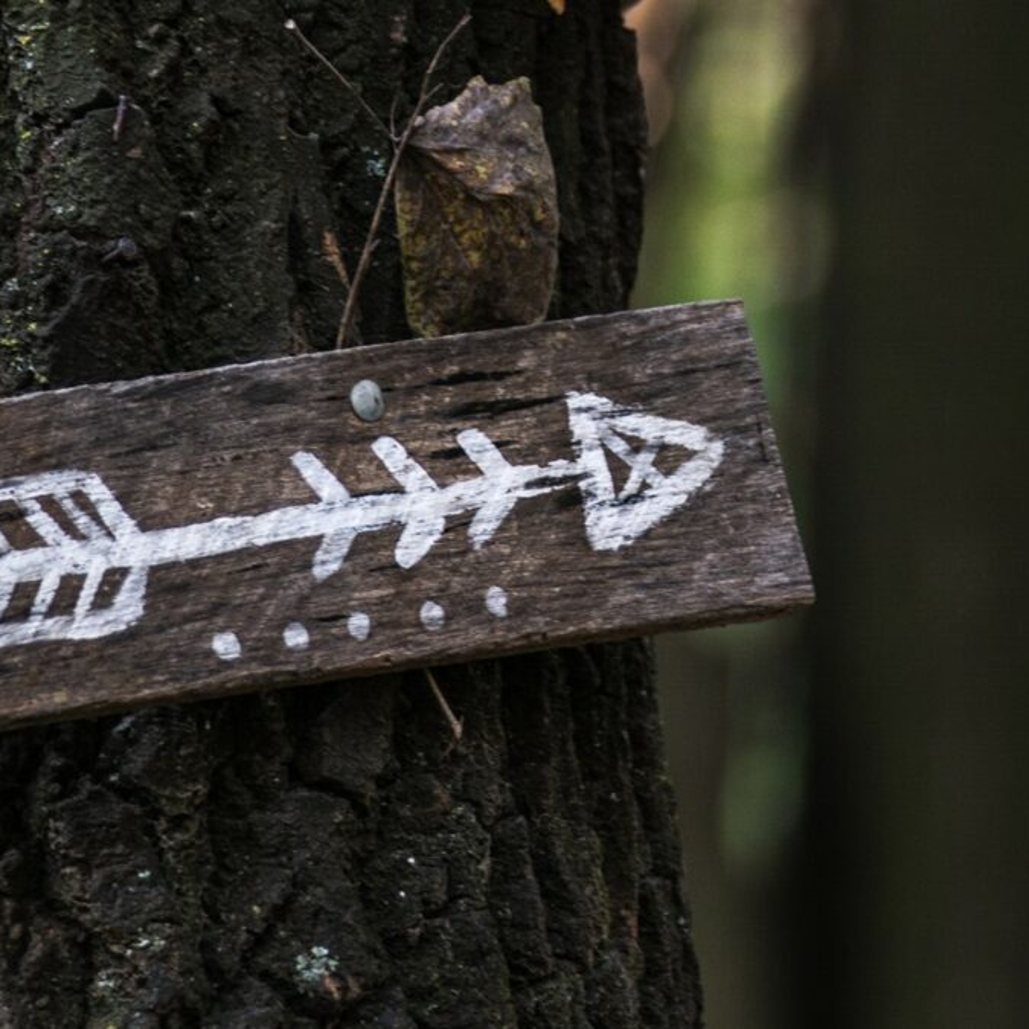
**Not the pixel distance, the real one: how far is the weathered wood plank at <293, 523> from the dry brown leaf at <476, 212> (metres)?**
It comes to 0.138 m.

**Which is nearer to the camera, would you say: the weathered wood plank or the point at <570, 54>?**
The weathered wood plank is nearer.

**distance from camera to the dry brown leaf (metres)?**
Somewhere near 0.864 m.

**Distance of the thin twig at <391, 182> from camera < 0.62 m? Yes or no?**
No.

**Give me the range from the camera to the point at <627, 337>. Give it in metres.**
Approximately 0.859 m.

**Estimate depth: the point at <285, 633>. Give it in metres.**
Its depth is about 0.825 m.

